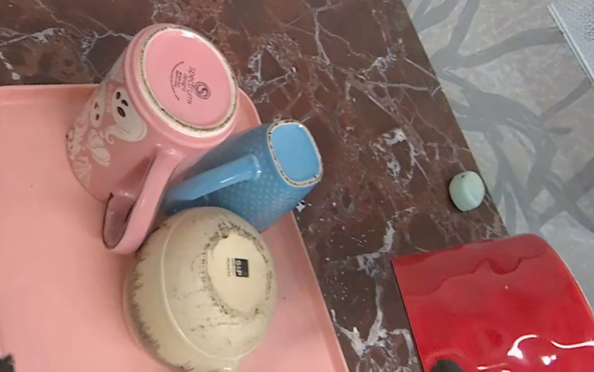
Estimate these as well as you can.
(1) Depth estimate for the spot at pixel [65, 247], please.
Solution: 12.7 in
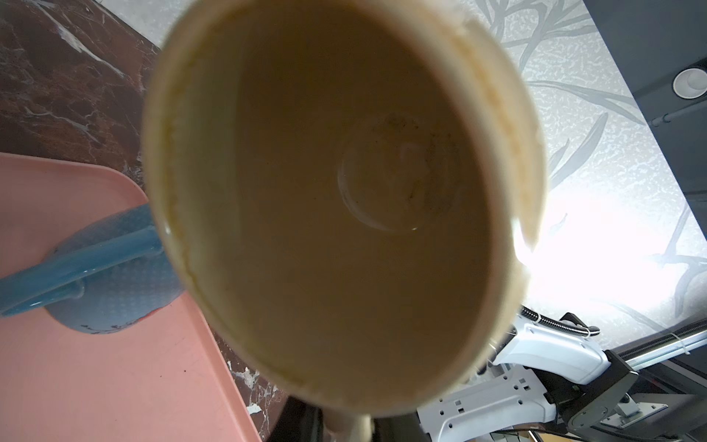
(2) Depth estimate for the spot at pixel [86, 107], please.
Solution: 10.5 in
